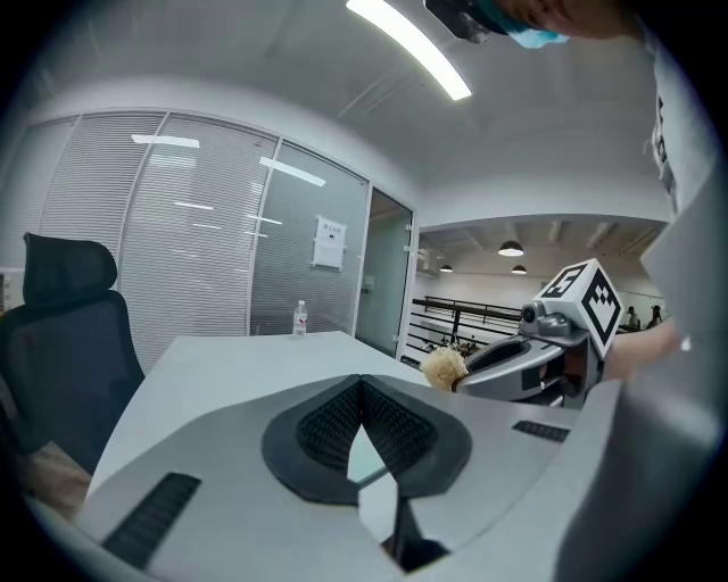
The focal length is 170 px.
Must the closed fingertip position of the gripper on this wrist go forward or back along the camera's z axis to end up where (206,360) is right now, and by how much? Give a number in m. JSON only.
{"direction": "forward", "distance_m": 0.309}

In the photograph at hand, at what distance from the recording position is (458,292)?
289.3cm

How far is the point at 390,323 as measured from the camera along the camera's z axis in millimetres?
2088

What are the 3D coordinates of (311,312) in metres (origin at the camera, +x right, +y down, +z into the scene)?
(-0.373, 0.157, 1.320)

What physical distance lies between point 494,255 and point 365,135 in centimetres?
262.1

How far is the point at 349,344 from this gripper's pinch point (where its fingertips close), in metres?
0.712

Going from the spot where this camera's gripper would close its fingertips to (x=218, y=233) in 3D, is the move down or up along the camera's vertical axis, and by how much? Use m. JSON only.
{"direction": "up", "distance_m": 0.416}

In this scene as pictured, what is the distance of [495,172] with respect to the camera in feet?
4.320

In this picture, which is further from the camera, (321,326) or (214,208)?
(321,326)

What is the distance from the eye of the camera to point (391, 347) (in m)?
2.090

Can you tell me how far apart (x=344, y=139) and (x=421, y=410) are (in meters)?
1.907

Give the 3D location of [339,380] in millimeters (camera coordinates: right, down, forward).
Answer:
(-11, 53, 96)

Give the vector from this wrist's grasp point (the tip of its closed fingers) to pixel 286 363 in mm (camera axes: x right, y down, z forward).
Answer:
(-254, 189, 424)

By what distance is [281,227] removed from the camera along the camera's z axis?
3.633 feet

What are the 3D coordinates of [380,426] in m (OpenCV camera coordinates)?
(0.013, 0.076, 0.081)

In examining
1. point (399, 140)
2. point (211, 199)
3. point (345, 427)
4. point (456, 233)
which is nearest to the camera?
point (345, 427)

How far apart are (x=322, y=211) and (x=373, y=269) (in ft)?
3.339

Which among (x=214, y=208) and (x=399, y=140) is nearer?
(x=214, y=208)

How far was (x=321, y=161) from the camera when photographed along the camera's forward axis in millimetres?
1190

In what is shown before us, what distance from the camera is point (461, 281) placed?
287.7cm

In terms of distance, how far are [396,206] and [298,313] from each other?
1.730 m

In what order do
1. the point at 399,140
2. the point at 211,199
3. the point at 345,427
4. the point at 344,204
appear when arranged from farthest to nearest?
the point at 399,140, the point at 344,204, the point at 211,199, the point at 345,427

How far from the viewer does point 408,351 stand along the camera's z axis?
2.213 m

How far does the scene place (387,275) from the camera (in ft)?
6.859

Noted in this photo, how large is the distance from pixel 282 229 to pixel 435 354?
1.247 meters

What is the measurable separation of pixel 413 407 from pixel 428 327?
2.381 m
